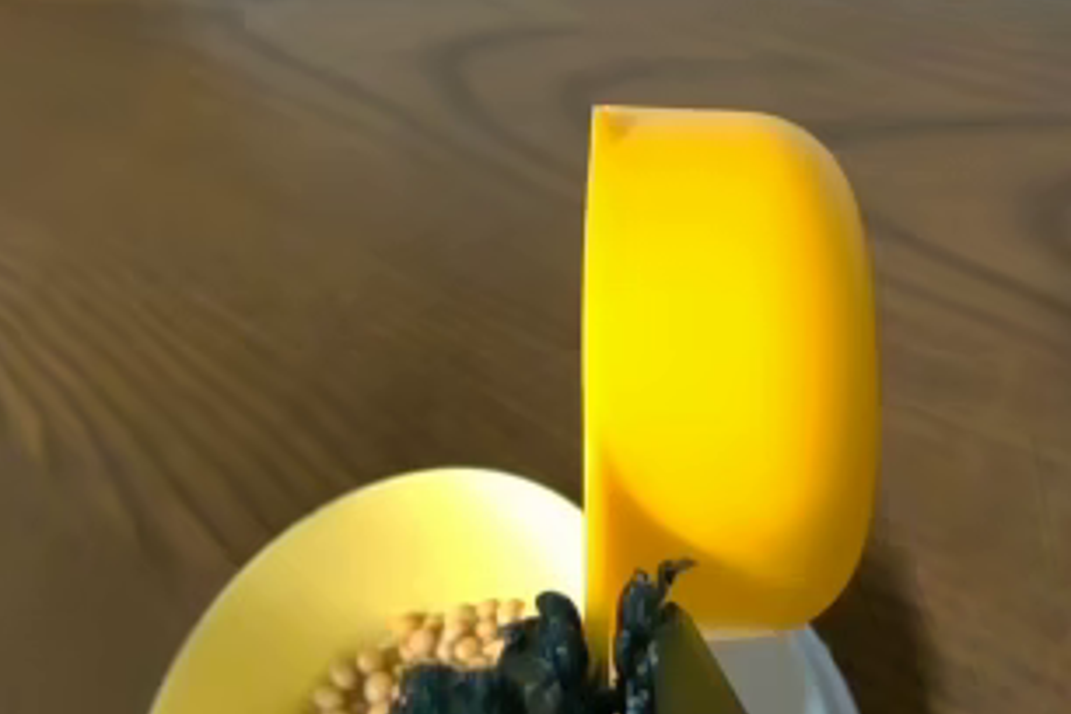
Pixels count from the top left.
(1) Looking at the yellow scoop at (x=726, y=292), how wide is it in cm? Answer in JSON.
Solution: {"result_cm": 2.9}
(2) Actual length of the yellow scoop at (x=726, y=292), please. I need it in cm. Answer in JSON.
Solution: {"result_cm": 5.5}
(3) Where along the depth axis is the yellow scoop at (x=726, y=292), counting from the camera in cm? Answer in JSON.
Solution: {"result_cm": 11.0}
